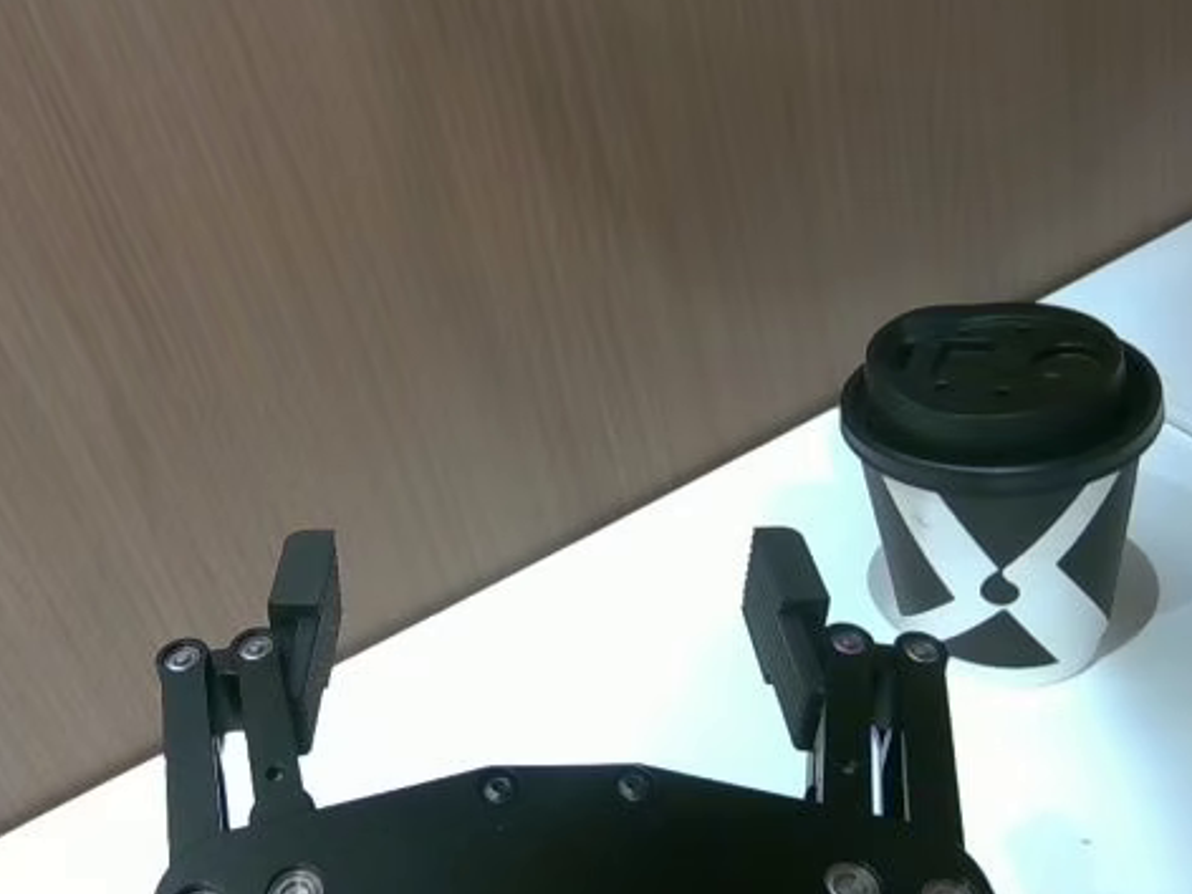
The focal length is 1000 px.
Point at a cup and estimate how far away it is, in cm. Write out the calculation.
Pixel: (1003, 481)
Endpoints: (848, 442), (1129, 515)
Span in pixels = √((1129 - 848)² + (515 - 442)²) = 290 px
Real span ≈ 8.2 cm
Depth = focal length × real span / span in pixels = 1000 × 8.2 / 290 = 28.3 cm
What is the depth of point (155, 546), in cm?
37.9
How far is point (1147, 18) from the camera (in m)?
0.521
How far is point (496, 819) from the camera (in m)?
0.123
